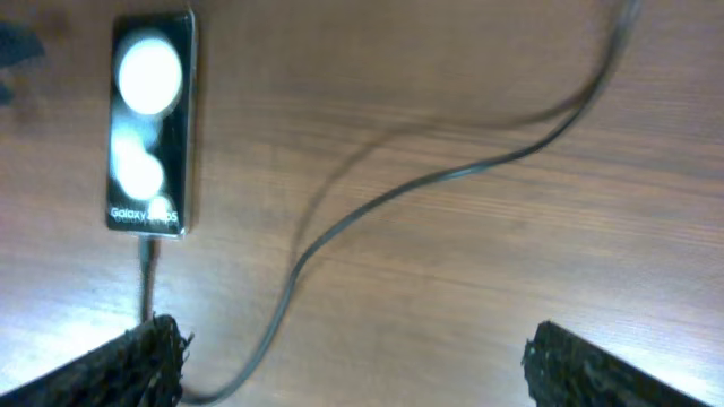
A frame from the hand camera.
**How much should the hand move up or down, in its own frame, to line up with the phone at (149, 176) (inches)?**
0.9 inches down.

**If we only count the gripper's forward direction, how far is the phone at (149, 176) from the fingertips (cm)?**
18.1 centimetres.

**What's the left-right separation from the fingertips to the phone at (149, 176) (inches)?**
6.1 inches to the left.

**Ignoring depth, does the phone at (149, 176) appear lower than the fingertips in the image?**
No.

